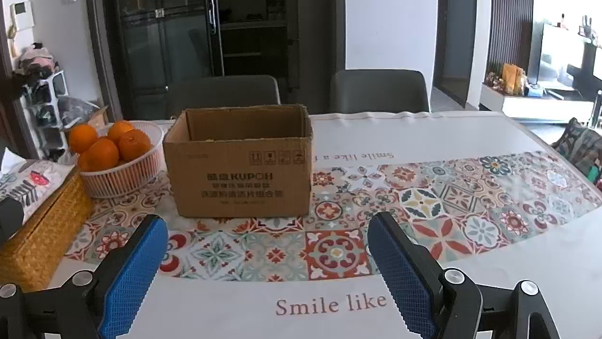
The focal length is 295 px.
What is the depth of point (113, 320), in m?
0.064
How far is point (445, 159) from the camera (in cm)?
61.8
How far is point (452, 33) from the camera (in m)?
2.814
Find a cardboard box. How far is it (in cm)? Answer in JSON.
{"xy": [241, 164], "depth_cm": 44.3}
